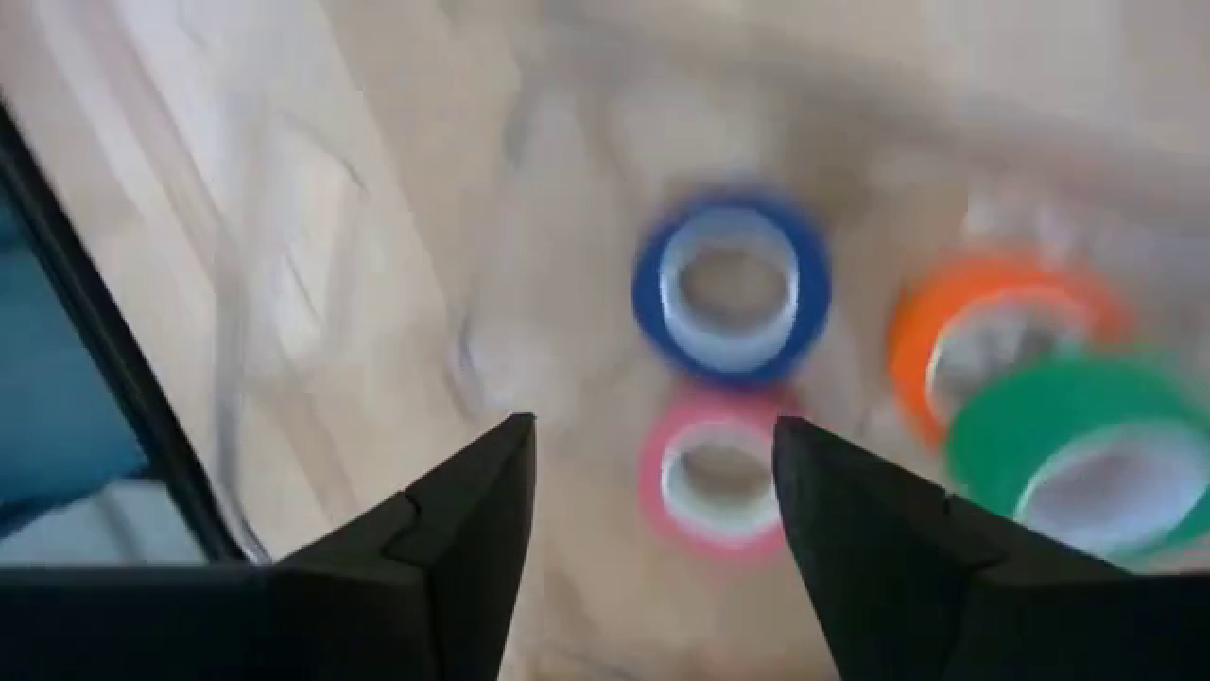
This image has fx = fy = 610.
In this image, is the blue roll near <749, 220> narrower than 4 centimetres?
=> no
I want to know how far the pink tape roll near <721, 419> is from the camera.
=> 21.6 centimetres
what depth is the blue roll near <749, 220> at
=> 17.8 centimetres
